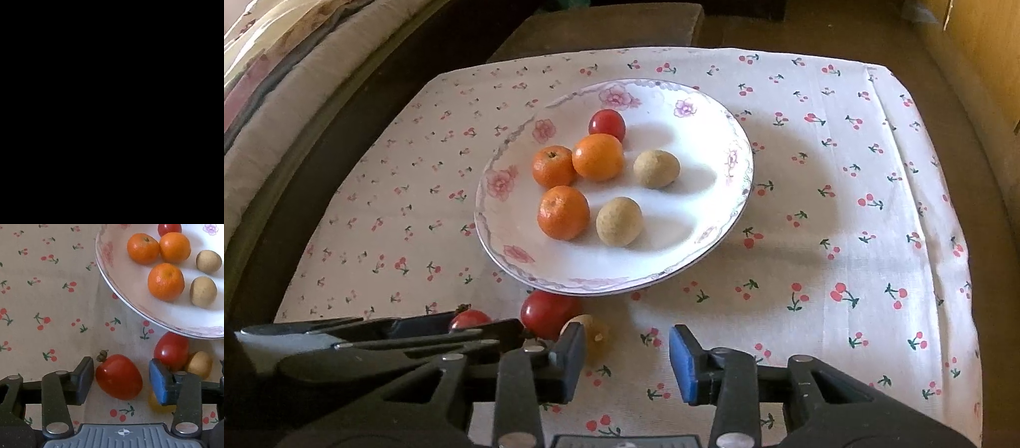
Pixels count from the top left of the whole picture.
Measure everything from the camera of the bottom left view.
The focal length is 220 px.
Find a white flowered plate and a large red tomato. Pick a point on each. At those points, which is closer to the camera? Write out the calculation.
White flowered plate: at (106, 252), depth ≈ 19.8 cm
Large red tomato: at (119, 376), depth ≈ 14.5 cm
Comparison: 14.5 < 19.8
Answer: large red tomato
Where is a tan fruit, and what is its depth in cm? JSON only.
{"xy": [199, 363], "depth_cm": 16.5}
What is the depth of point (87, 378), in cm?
12.2
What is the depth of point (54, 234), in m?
0.232
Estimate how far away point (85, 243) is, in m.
0.232
